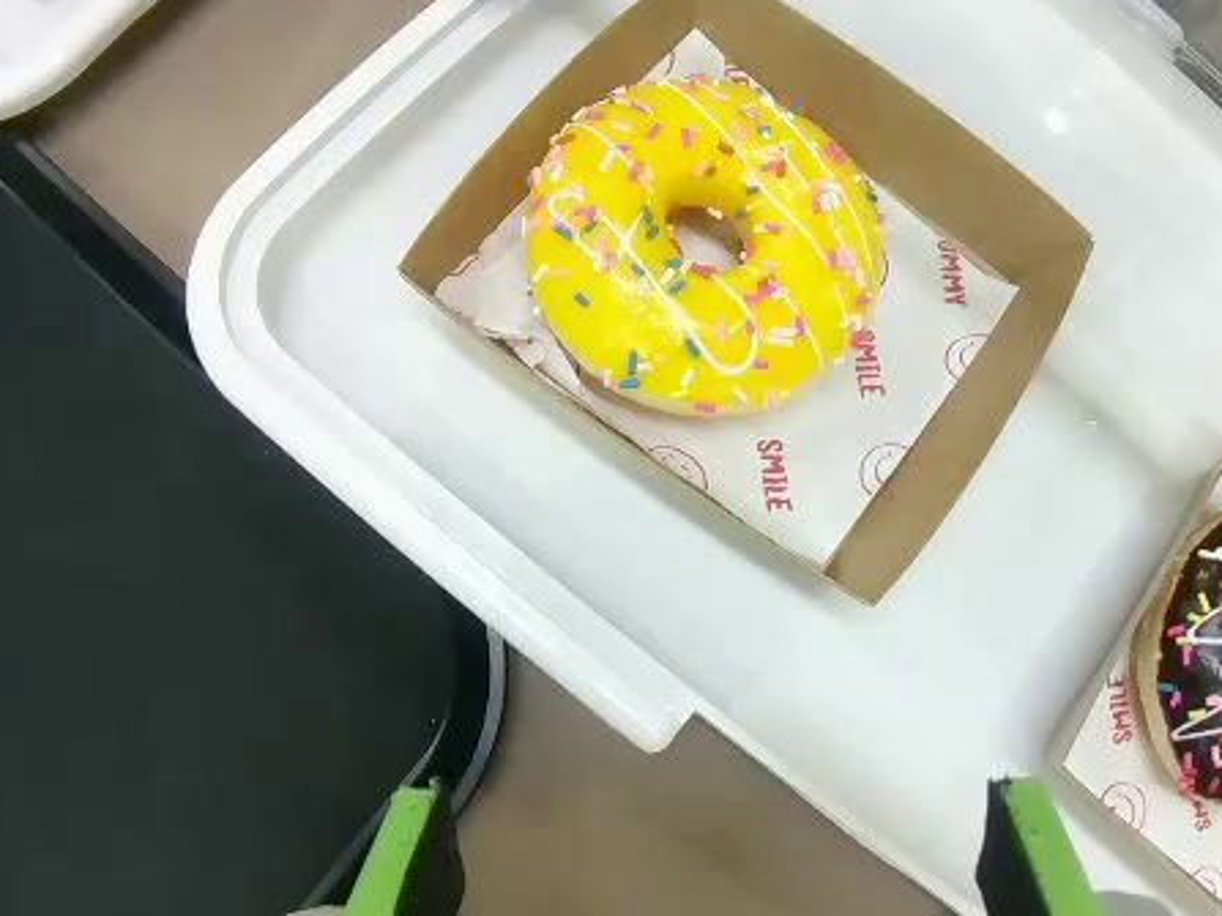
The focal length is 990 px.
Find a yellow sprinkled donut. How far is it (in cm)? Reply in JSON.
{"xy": [676, 334], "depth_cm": 22.9}
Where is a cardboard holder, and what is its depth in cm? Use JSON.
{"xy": [974, 198], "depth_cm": 26.6}
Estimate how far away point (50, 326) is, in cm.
24.4
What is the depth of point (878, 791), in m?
0.25
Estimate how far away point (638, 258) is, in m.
0.23
